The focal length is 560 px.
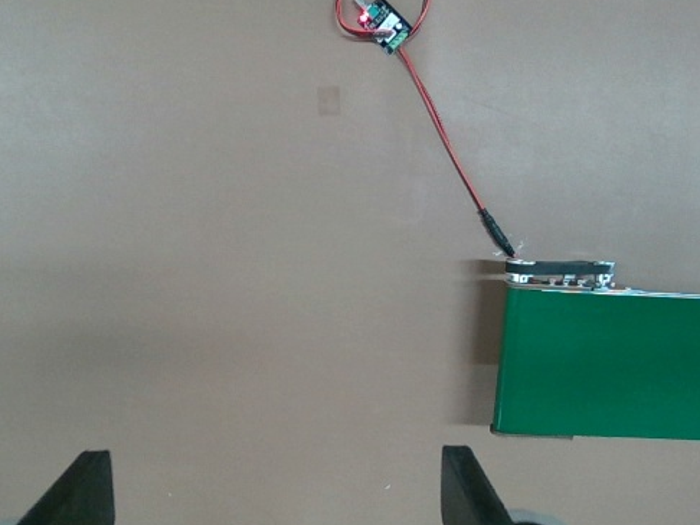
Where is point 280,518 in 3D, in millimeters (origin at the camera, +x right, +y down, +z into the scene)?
(-82, 297, 648)

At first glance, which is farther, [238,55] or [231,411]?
[231,411]

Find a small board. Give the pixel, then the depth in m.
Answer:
(382, 23), 0.567 m

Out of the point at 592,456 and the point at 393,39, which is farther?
the point at 592,456

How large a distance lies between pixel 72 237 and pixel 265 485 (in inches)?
13.85

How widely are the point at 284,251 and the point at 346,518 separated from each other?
0.32 m

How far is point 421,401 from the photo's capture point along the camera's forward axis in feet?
2.10

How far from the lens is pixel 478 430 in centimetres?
65.1

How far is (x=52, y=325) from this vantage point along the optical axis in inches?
23.32

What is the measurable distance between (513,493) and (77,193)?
597 mm

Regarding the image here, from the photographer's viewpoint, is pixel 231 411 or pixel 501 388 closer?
pixel 501 388

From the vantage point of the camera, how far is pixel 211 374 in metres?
0.61

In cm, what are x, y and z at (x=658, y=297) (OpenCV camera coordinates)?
(30.4, 3.5, 56.9)

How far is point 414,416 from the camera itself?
642 mm

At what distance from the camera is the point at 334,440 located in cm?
63.9

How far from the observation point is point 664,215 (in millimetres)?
629

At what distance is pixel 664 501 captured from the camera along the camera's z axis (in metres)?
0.68

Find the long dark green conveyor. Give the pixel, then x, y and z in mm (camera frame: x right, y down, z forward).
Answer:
(635, 367), at (286, 104, 577)

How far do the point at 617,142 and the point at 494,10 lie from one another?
0.631 ft
